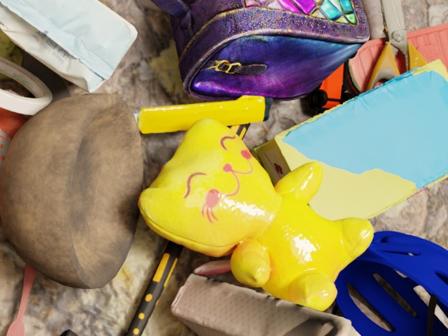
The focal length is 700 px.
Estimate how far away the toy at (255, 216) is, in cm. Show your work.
Edge pixels: (178, 146), (362, 254)
Real size ≈ 19.4 cm
Apparent size = √((362 - 178)² + (254 - 146)²) = 213 px
Depth = focal length × real size / apparent size = 700 × 19.4 / 213 = 63.8 cm
